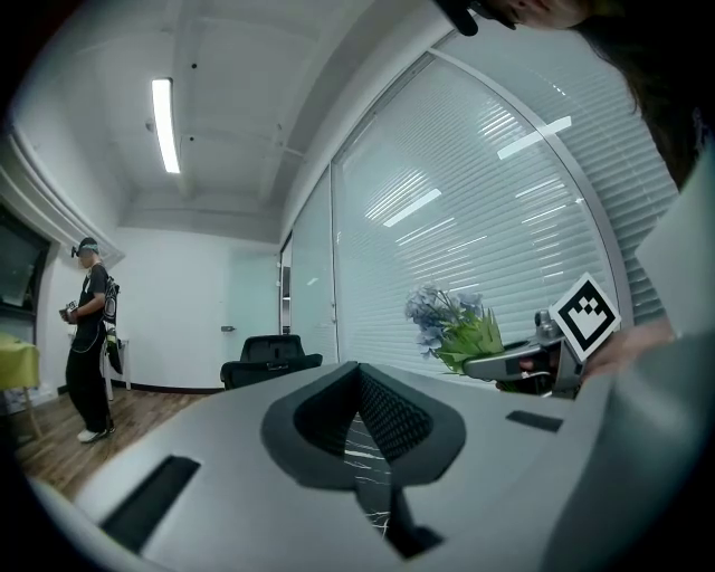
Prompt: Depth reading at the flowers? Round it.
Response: About 20 cm.

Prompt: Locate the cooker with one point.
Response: I don't see a cooker.

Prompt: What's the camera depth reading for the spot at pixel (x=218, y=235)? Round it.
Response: Somewhere near 226 cm.

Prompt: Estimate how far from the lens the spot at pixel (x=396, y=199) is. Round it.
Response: 67 cm from the camera.

